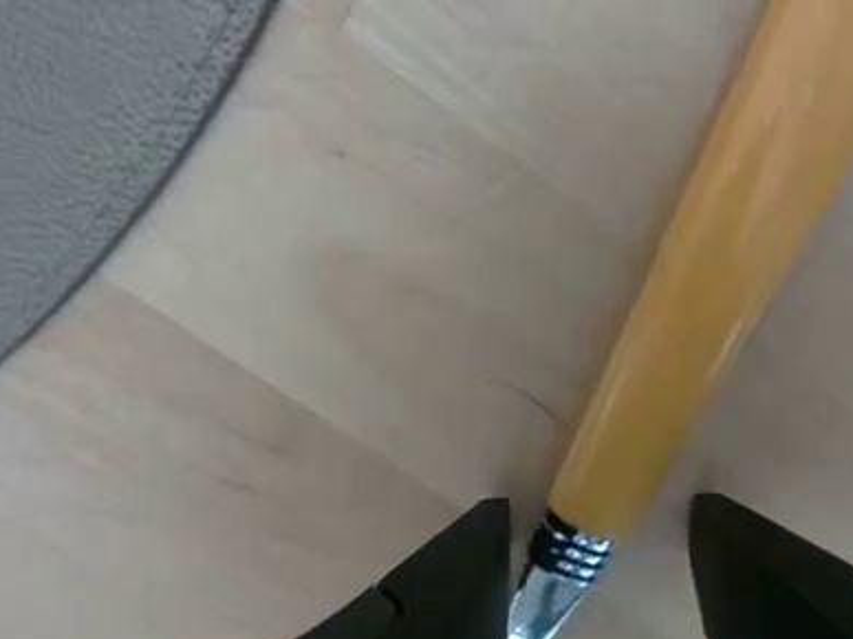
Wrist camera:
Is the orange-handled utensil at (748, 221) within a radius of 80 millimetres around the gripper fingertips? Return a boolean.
True

